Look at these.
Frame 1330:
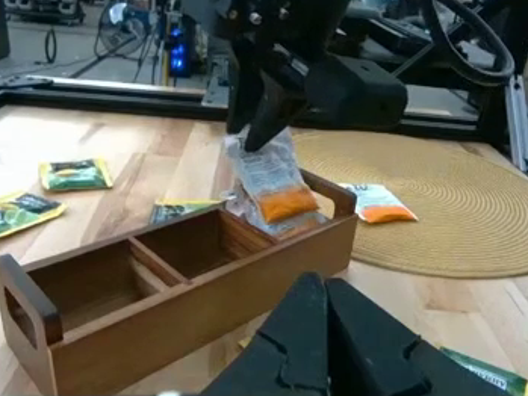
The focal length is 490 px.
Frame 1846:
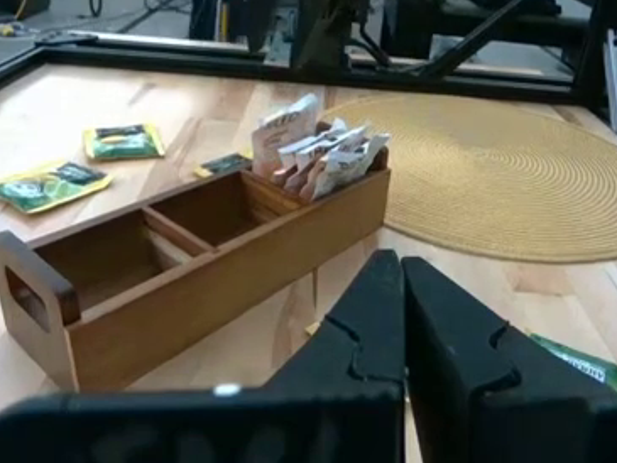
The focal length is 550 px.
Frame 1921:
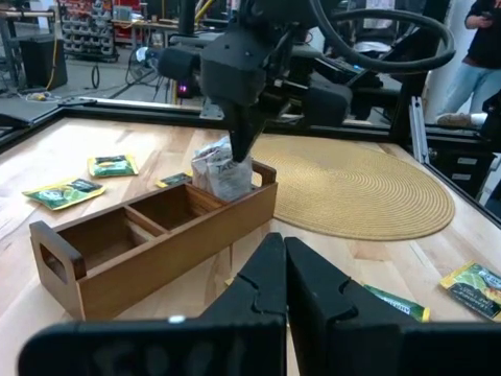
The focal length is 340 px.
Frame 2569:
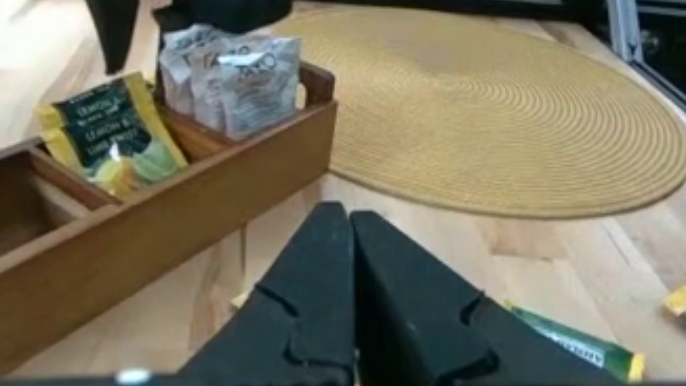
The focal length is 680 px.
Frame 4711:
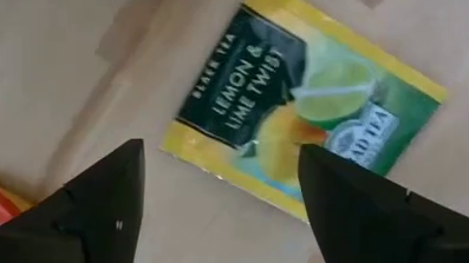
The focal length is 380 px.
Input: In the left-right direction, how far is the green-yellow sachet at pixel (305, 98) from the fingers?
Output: Roughly 2.8 centimeters to the right.
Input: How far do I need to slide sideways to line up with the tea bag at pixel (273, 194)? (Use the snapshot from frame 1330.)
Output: Roughly 1.9 centimeters to the left.
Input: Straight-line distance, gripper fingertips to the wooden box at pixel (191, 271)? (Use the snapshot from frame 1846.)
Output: I'd put it at 19.4 centimeters.
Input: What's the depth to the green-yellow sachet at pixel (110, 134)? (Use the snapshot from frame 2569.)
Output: Around 34.6 centimeters.
